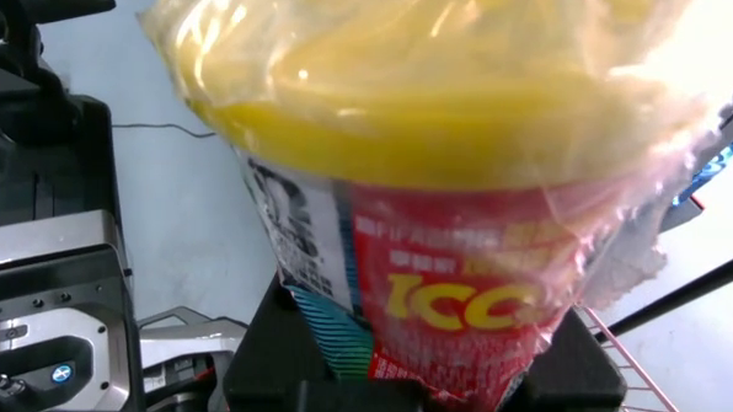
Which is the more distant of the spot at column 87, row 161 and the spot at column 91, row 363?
The spot at column 87, row 161.
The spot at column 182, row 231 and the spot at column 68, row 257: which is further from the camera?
The spot at column 182, row 231.
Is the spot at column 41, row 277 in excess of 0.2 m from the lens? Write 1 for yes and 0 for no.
1
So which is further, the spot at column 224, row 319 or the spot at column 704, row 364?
The spot at column 704, row 364.
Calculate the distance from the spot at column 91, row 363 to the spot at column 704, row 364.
1.418 m.
